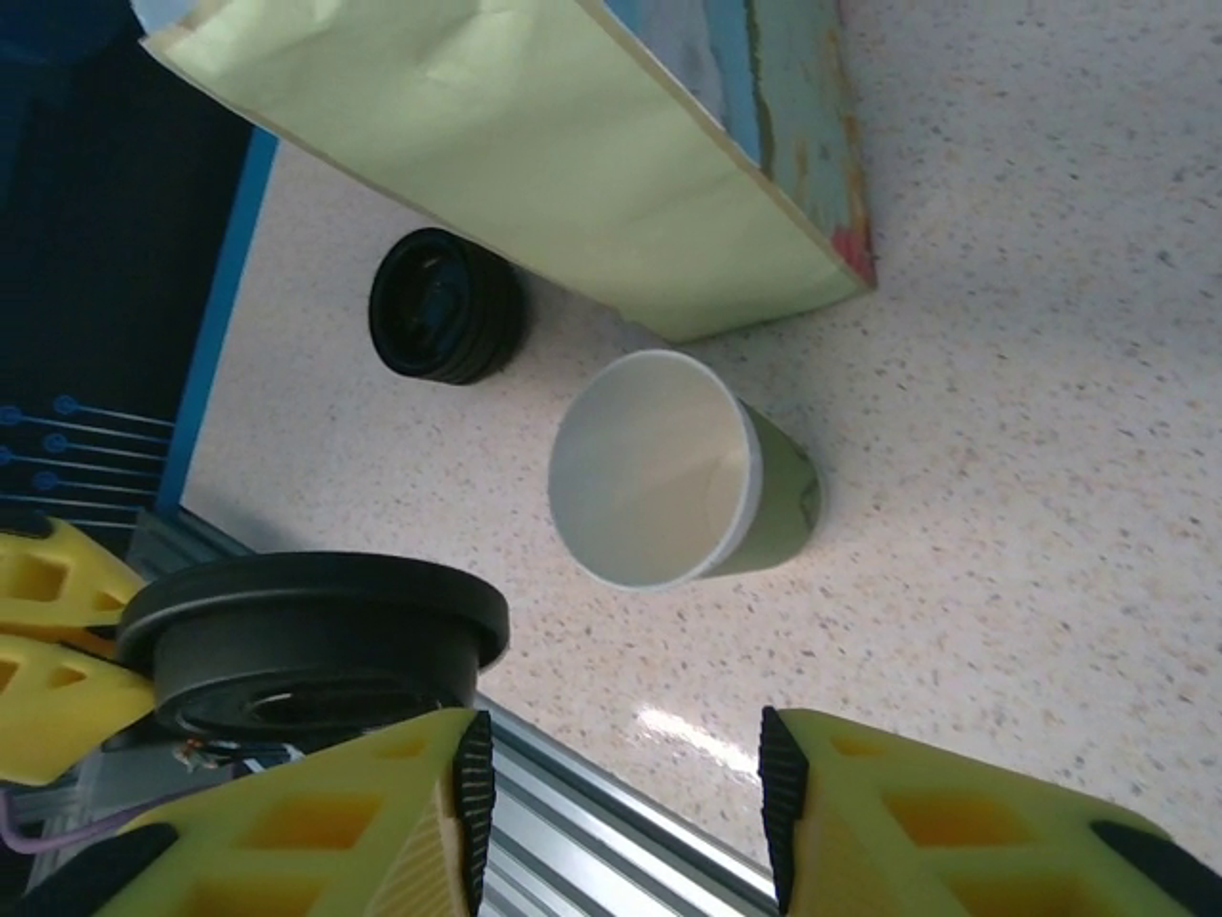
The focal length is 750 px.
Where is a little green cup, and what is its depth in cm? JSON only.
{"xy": [659, 469], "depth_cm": 34.2}
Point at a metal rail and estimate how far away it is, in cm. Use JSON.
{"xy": [631, 841], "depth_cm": 37.3}
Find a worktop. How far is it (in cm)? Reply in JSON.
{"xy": [1032, 344], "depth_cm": 30.1}
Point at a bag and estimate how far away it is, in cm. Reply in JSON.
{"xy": [537, 134], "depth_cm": 22.4}
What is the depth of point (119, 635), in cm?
15.4
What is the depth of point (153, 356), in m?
0.739
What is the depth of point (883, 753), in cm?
7.5
